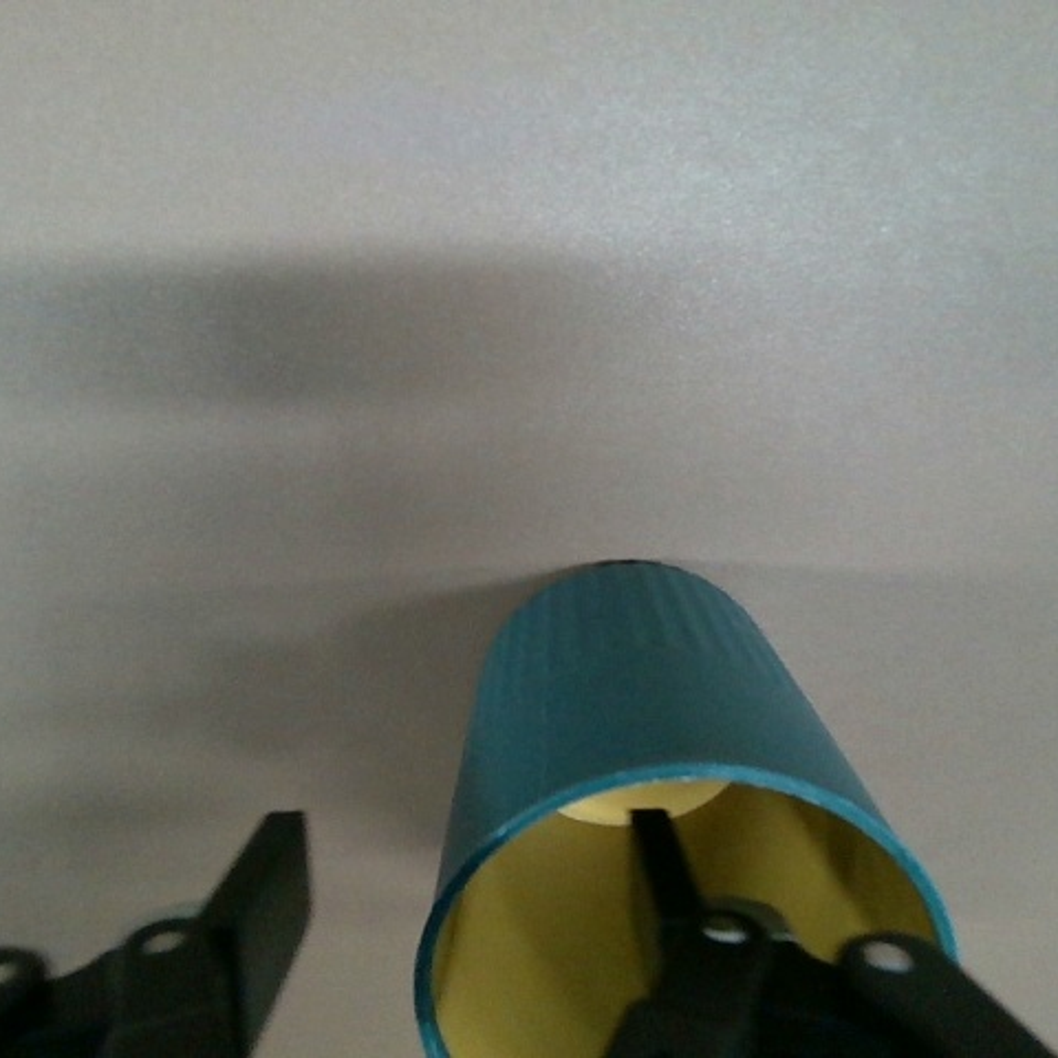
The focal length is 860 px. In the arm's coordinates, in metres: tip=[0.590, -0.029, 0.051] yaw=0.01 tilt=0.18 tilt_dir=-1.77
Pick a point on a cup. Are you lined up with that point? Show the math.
Cup: at (618, 684)
Where the gripper would land: (469, 843)
Offset right in the picture ~ 0.027 m
Offset up in the picture ~ 0.039 m
Picture right, in the arm's axes = (cos(yaw), sin(yaw)) = (cos(0.01), sin(0.01)) = (1.000, 0.010)
Picture up, in the arm's axes = (-sin(yaw), cos(yaw)) = (-0.010, 1.000)
Move = offset right * picture right + offset up * picture up = 0.027 * (1.000, 0.010) + 0.039 * (-0.010, 1.000) = (0.027, 0.039) m
New position = tip + move = (0.590, -0.029) + (0.027, 0.039) = (0.617, 0.010) m
Length of the move = sqrt(0.027**2 + 0.039**2) = 0.047 m
Lined up (within 0.02 m)? 0.047 >= 0.02, so no
